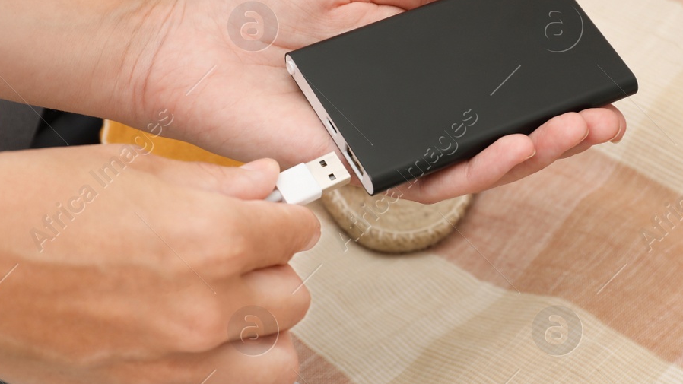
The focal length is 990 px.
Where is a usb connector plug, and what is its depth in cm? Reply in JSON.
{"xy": [309, 180], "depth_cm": 31.8}
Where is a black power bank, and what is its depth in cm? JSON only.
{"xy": [458, 77], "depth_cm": 35.4}
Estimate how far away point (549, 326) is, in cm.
37.6
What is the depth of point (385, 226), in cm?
41.5
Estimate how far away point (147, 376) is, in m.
0.271
